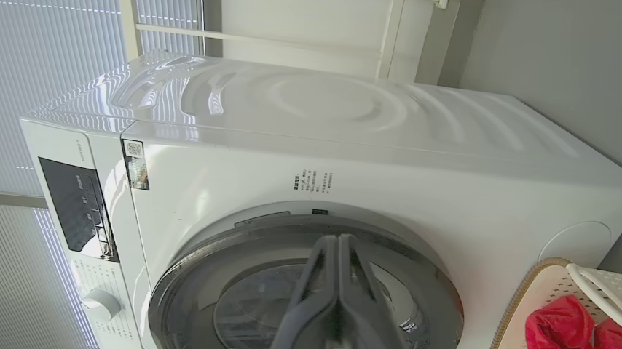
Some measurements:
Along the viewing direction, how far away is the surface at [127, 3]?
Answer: 1198 mm
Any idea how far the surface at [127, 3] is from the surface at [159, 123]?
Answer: 945 mm
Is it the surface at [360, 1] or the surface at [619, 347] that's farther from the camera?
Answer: the surface at [360, 1]
